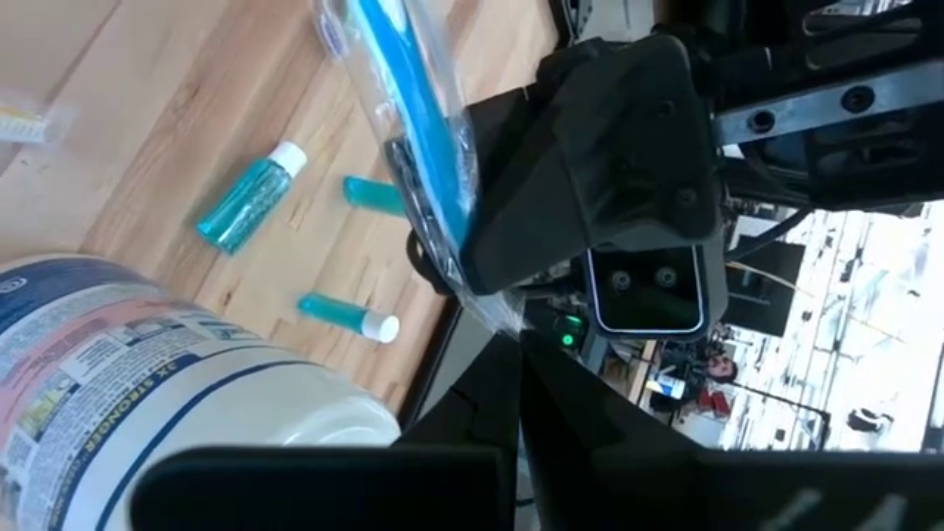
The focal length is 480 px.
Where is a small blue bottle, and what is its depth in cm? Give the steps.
Position in the image: (233, 220)
Opposite edges: (213, 242), (300, 147)
Apparent size = √((300 - 213)² + (242 - 147)²) = 129 px
Real size ≈ 9.1 cm
Distance from the camera = focal length · real size / apparent size = 480 · 9.1 / 129 = 33.9 cm
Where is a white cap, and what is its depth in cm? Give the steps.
Position in the image: (378, 325)
Opposite edges: (361, 323), (397, 331)
Apparent size = √((397 - 361)² + (331 - 323)²) = 37 px
Real size ≈ 2.9 cm
Distance from the camera = focal length · real size / apparent size = 480 · 2.9 / 37 = 37.6 cm
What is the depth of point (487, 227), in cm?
10.9
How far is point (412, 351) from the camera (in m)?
0.593
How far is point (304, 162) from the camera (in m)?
0.358
